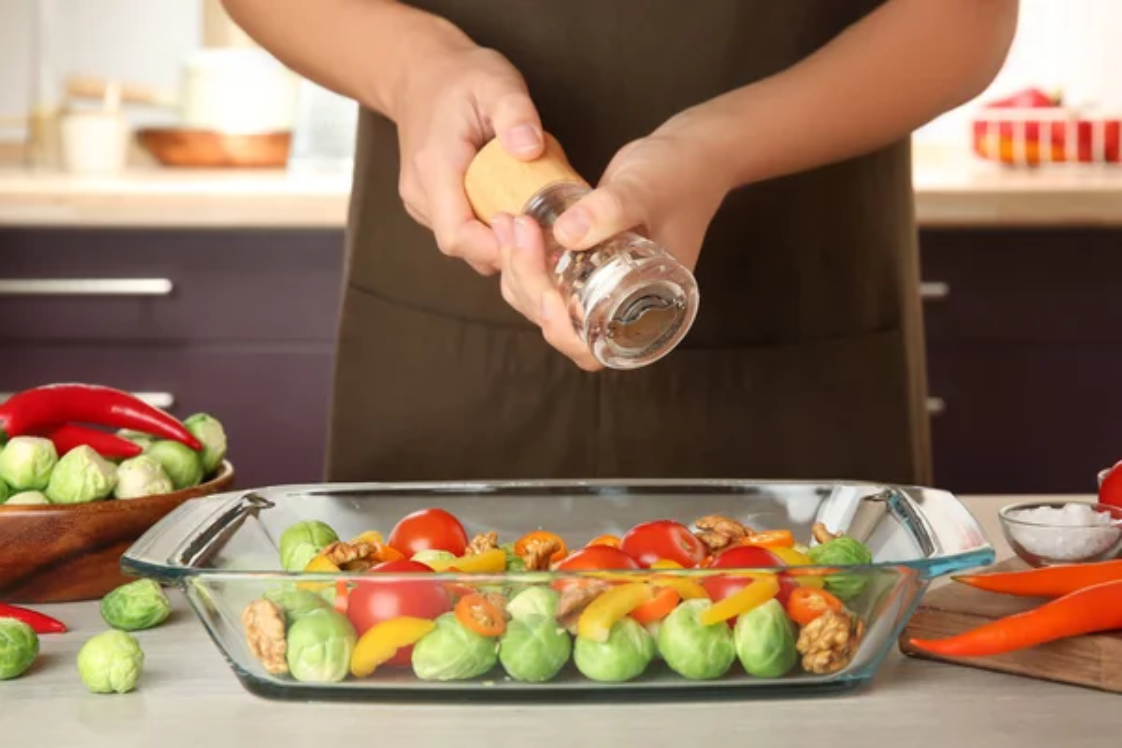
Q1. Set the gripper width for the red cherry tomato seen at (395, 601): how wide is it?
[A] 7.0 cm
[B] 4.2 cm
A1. B

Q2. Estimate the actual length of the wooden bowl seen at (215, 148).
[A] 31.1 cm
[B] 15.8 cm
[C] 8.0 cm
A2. B

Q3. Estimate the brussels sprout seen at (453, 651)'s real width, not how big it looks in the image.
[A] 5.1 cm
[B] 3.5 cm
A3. B

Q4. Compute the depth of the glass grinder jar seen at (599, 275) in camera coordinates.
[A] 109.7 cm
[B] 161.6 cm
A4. A

